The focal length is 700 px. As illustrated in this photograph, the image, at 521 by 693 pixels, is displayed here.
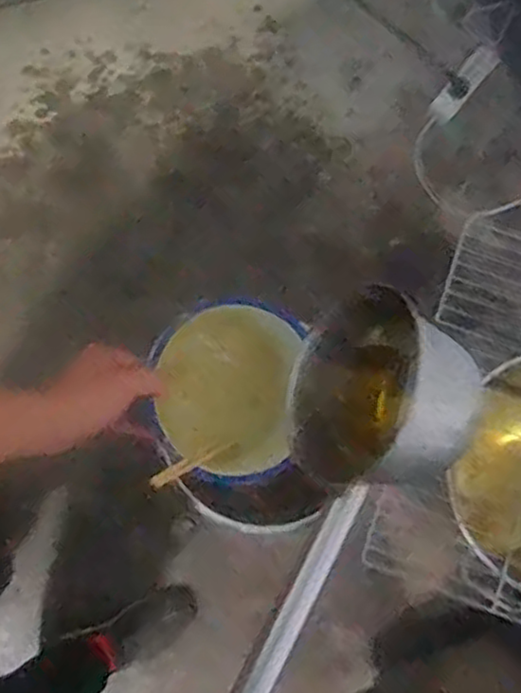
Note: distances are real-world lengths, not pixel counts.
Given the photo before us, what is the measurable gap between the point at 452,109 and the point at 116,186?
756mm

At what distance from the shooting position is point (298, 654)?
1.496 m

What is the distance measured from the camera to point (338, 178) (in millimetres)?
1529

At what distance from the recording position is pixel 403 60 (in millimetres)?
1543

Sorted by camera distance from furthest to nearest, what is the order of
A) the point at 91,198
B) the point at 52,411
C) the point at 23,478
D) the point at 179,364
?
1. the point at 91,198
2. the point at 23,478
3. the point at 179,364
4. the point at 52,411

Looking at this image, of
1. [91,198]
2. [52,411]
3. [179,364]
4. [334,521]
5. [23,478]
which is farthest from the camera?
[91,198]

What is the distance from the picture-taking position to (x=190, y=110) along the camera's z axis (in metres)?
1.506

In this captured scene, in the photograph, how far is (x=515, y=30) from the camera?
1.508 m

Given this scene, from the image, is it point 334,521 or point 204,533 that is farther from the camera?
point 204,533

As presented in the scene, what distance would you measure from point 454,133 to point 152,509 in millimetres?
1034

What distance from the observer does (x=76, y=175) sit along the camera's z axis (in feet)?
4.810

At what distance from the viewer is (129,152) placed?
149.0 centimetres

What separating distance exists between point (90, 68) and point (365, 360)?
117.6 centimetres

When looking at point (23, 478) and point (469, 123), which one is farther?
point (469, 123)

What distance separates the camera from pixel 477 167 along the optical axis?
1553mm

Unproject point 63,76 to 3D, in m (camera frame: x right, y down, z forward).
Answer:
(-0.430, -0.592, 1.449)

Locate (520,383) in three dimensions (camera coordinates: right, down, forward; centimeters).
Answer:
(40.3, 5.4, 114.0)

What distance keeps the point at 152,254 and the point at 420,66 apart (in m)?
0.727

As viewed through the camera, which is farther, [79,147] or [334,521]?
[79,147]

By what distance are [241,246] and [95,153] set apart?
38.0cm

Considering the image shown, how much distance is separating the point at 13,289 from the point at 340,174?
2.481 ft

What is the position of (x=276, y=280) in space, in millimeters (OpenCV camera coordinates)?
(31, -148, 1533)

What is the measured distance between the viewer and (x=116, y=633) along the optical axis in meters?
1.338
